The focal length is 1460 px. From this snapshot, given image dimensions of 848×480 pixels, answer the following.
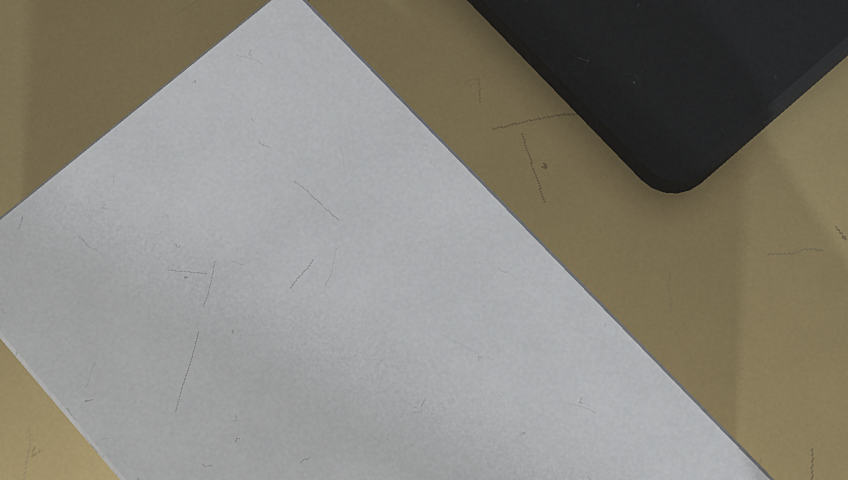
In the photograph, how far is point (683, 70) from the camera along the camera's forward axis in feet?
1.047

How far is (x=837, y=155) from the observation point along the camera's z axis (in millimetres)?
326

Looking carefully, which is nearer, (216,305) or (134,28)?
(216,305)

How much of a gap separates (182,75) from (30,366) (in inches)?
2.39

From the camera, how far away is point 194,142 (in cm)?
27.0

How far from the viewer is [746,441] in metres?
0.308

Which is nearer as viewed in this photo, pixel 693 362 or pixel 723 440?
pixel 723 440

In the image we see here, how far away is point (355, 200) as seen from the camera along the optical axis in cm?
26.6

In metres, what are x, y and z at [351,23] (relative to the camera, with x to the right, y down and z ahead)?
(-0.017, -0.050, 0.336)

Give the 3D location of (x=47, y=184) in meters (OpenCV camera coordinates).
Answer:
(-0.069, -0.010, 0.267)

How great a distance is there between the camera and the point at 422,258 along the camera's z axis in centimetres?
26.3

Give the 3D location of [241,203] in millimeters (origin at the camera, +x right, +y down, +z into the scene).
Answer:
(-33, -7, 266)

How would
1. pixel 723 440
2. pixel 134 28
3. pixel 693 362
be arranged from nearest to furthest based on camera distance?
pixel 723 440
pixel 693 362
pixel 134 28

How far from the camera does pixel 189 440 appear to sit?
0.254m

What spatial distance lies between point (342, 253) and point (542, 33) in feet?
0.282

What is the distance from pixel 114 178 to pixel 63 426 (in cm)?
6.8

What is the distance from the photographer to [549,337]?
259 millimetres

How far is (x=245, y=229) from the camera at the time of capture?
10.42 inches

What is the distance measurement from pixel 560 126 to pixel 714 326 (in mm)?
56

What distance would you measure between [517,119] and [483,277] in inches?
2.97

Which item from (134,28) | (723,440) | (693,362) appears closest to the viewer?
(723,440)

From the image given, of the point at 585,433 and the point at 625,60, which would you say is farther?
the point at 625,60
